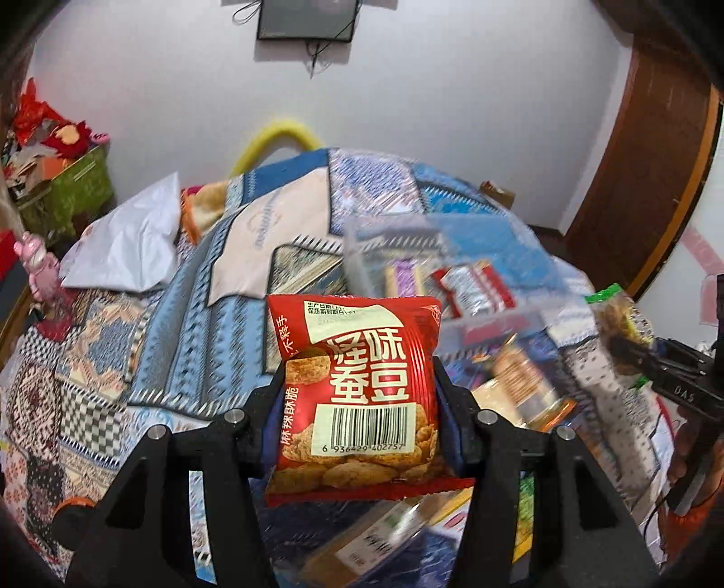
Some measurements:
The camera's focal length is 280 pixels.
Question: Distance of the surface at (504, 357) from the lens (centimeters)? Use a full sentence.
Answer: The distance between the camera and the surface at (504, 357) comes out to 22.9 centimetres.

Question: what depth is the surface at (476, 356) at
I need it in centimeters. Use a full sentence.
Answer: The depth of the surface at (476, 356) is 28.7 centimetres.

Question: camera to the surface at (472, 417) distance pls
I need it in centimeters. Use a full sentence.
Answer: The camera sees the surface at (472, 417) at a depth of 7.5 centimetres.

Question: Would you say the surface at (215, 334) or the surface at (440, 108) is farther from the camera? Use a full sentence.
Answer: From the camera's viewpoint, the farther of the surface at (215, 334) and the surface at (440, 108) is the surface at (440, 108).

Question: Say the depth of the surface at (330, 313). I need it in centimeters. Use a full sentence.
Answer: In this image, the depth of the surface at (330, 313) is roughly 10.6 centimetres.

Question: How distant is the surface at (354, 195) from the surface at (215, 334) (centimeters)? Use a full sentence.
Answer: The vector from the surface at (215, 334) to the surface at (354, 195) has a length of 30.9 centimetres.

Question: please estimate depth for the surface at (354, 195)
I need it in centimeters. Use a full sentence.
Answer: The distance from the camera to the surface at (354, 195) is 44.8 centimetres.

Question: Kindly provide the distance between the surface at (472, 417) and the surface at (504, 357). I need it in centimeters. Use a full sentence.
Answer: In the real scene, the surface at (472, 417) and the surface at (504, 357) are separated by 18.3 centimetres, point to point.

